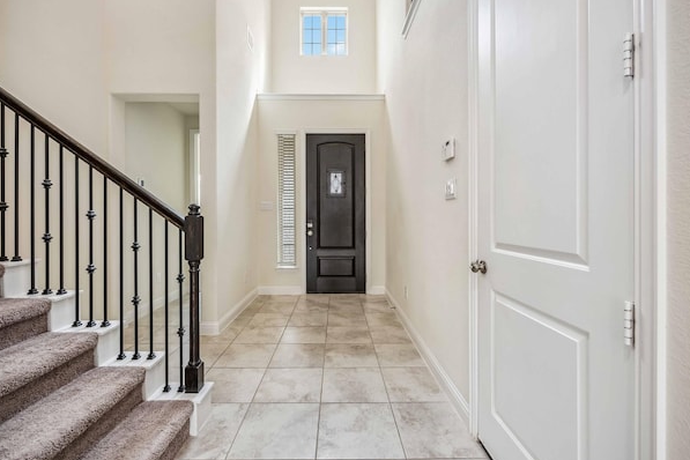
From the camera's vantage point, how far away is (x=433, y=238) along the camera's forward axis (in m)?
2.43

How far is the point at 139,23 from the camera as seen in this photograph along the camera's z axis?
306 cm

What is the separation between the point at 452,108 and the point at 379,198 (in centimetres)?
290

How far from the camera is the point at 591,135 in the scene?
96 centimetres

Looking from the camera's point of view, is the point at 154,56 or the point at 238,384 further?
the point at 154,56

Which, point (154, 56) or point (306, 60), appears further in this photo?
point (306, 60)

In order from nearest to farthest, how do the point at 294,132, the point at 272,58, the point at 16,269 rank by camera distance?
the point at 16,269 < the point at 294,132 < the point at 272,58

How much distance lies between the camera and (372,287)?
4905 millimetres

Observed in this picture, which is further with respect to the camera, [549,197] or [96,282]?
[96,282]

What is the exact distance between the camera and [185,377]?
183 centimetres

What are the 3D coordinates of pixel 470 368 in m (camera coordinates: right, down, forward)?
(0.62, 0.68, 1.73)

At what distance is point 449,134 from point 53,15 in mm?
3525

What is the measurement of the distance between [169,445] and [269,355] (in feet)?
4.15

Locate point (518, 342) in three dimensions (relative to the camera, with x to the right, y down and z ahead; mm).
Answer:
(655, 426, 1332)

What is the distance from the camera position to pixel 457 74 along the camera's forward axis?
1916mm

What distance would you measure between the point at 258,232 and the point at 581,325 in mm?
4241

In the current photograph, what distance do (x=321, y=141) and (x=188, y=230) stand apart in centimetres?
333

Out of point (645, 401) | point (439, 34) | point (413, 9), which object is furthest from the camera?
point (413, 9)

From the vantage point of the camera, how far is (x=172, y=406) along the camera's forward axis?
5.54 ft

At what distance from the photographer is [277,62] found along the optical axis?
19.6 ft

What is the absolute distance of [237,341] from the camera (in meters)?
3.06

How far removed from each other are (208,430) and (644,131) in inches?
83.3

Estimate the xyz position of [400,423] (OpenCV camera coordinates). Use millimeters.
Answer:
(293, 1030, 1868)
